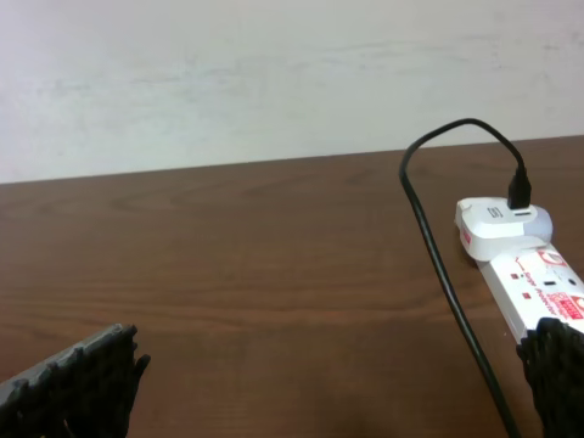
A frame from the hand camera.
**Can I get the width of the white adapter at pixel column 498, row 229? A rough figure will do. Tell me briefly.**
Approximately 5 cm.

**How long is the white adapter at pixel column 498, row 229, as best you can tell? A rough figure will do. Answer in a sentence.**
I make the white adapter at pixel column 498, row 229 about 7 cm.

